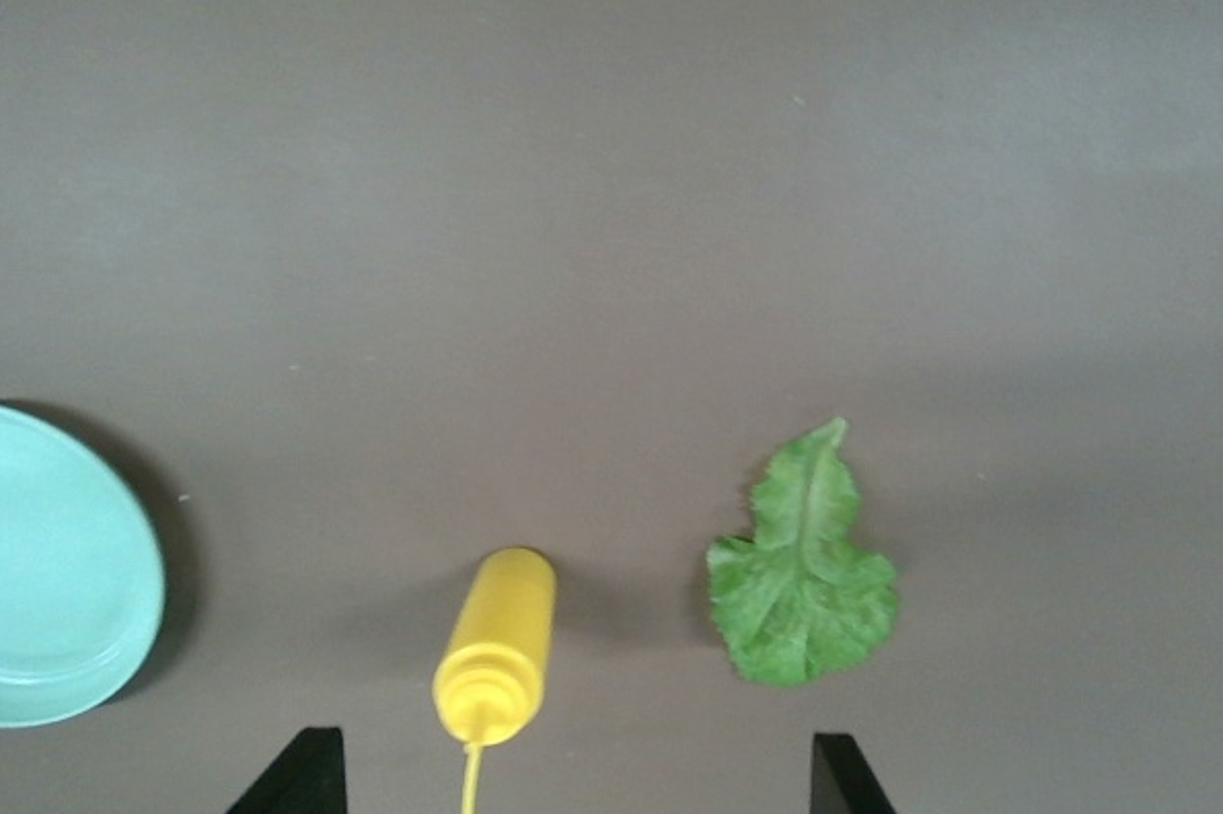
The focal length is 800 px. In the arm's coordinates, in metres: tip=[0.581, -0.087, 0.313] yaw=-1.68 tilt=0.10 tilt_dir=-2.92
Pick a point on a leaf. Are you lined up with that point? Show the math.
Leaf: pixel (804, 603)
Spot straight below the gripper: (596, 448)
Error right in the image ≈ 0.126 m
Error up in the image ≈ -0.098 m
Image right, in the arm's axes = (cos(yaw), sin(yaw)) = (cos(-1.68), sin(-1.68)) = (-0.109, -0.994)
Image up, in the arm's axes = (-sin(yaw), cos(yaw)) = (0.994, -0.109)
Move = error right * image right + error up * image up = 0.126 * (-0.109, -0.994) + (-0.098) * (0.994, -0.109) = (-0.111, -0.115) m
Goal = tip + move = (0.581, -0.087) + (-0.111, -0.115) = (0.470, -0.202) m
Distance to move = sqrt((-0.111)^2 + (-0.115)^2) = 0.160 m
Lined up (within 0.02 m)? 0.160 >= 0.02, so no
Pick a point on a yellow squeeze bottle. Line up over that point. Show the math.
Yellow squeeze bottle: pixel (490, 683)
Spot straight below the gripper: (596, 448)
Error right in the image ≈ -0.046 m
Error up in the image ≈ -0.074 m
Image right, in the arm's axes = (cos(yaw), sin(yaw)) = (cos(-1.68), sin(-1.68)) = (-0.109, -0.994)
Image up, in the arm's axes = (-sin(yaw), cos(yaw)) = (0.994, -0.109)
Move = error right * image right + error up * image up = -0.046 * (-0.109, -0.994) + (-0.074) * (0.994, -0.109) = (-0.069, 0.054) m
Goal = tip + move = (0.581, -0.087) + (-0.069, 0.054) = (0.512, -0.033) m
Distance to move = sqrt((-0.069)^2 + 0.054^2) = 0.088 m
Lined up already (within 0.02 m)? 0.088 >= 0.02, so no
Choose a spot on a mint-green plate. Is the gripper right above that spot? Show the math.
Mint-green plate: pixel (68, 560)
Spot straight below the gripper: (596, 448)
Error right in the image ≈ -0.315 m
Error up in the image ≈ -0.062 m
Image right, in the arm's axes = (cos(yaw), sin(yaw)) = (cos(-1.68), sin(-1.68)) = (-0.109, -0.994)
Image up, in the arm's axes = (-sin(yaw), cos(yaw)) = (0.994, -0.109)
Move = error right * image right + error up * image up = -0.315 * (-0.109, -0.994) + (-0.062) * (0.994, -0.109) = (-0.027, 0.320) m
Goal = tip + move = (0.581, -0.087) + (-0.027, 0.320) = (0.554, 0.233) m
Distance to move = sqrt((-0.027)^2 + 0.320^2) = 0.321 m
Lined up (within 0.02 m)? 0.321 >= 0.02, so no
